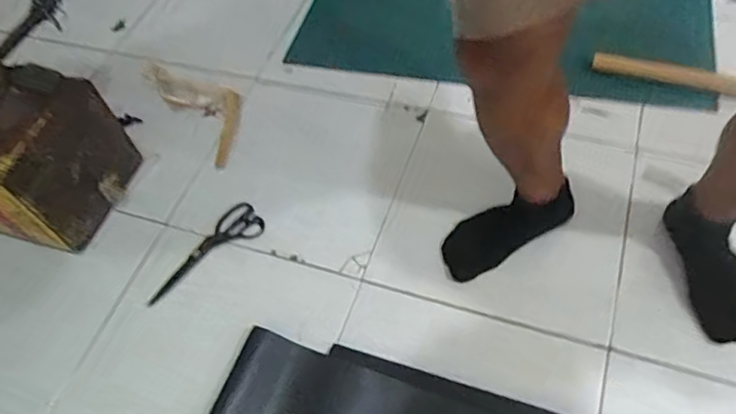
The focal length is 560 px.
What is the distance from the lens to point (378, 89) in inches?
46.30

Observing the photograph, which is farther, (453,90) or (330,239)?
(453,90)

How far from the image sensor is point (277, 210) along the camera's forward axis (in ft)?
3.405

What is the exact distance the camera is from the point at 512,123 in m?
0.692

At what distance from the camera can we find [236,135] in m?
1.162

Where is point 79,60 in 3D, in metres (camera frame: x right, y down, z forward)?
(-0.673, -0.341, 1.302)

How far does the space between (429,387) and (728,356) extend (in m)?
0.439

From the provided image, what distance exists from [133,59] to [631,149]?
119.1cm

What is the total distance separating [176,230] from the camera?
40.25 inches

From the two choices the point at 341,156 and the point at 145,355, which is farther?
the point at 341,156

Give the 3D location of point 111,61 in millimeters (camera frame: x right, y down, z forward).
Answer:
(-634, -359, 1377)

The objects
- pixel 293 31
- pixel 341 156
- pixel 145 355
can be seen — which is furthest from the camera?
pixel 293 31

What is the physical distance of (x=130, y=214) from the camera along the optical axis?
1068mm

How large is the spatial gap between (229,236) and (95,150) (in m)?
0.295

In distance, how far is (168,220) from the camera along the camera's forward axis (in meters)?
1.054

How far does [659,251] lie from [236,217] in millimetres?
726

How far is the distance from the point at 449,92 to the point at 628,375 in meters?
0.614

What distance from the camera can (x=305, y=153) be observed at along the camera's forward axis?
1106mm

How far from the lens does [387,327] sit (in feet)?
3.049

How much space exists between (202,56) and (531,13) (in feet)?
3.907

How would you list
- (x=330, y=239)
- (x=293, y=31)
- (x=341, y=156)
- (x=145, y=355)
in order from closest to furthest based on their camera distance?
(x=145, y=355) → (x=330, y=239) → (x=341, y=156) → (x=293, y=31)

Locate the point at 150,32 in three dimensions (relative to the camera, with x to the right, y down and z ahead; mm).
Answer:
(-577, -463, 1483)
